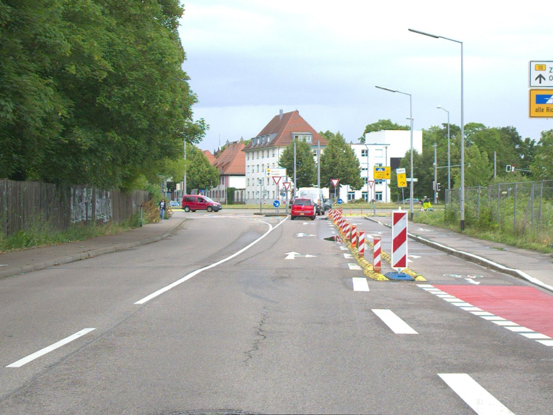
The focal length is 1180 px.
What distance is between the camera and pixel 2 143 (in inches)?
1338

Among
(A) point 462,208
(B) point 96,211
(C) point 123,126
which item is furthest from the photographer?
(A) point 462,208

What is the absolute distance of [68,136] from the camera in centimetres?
3750

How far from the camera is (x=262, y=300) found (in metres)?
16.5

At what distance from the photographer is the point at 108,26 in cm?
3705

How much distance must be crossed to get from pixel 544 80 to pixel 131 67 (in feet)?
44.9

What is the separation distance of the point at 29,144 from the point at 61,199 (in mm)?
3966

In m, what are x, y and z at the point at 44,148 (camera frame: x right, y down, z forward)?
(-6.93, -1.76, 35.38)

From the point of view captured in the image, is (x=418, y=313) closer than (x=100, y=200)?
Yes

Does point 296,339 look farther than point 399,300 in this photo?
No

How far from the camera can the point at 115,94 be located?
122 ft

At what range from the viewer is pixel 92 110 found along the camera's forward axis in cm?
3835

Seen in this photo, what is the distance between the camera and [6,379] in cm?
940

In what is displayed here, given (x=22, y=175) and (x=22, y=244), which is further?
(x=22, y=175)

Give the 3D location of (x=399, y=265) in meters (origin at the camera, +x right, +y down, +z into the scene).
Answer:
(2.64, 1.25, 25.47)

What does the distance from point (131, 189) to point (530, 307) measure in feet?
144

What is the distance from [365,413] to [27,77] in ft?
60.6

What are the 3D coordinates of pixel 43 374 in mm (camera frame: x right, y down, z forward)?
(-1895, 1343, 9639)

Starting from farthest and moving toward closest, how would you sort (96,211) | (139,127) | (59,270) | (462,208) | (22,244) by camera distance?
(462,208)
(96,211)
(139,127)
(22,244)
(59,270)

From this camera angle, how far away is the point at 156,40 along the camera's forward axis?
4055 cm

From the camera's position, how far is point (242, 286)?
61.4ft

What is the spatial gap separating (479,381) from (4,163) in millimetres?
26673

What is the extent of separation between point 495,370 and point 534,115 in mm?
20598
